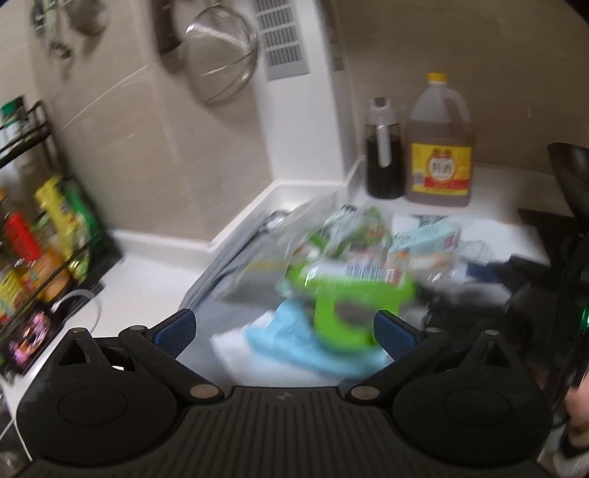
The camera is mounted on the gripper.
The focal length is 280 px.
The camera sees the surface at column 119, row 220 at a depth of 50.4 cm.
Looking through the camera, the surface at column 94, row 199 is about 49.6 cm away.
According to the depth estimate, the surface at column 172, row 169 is 34.9 cm from the camera.
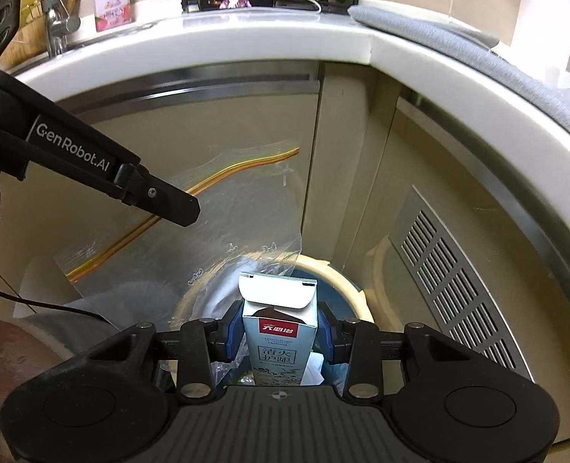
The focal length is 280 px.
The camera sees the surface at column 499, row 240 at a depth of 17.7 cm.
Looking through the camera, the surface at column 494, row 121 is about 14.3 cm away.
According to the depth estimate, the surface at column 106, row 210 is 30.8 cm from the camera.
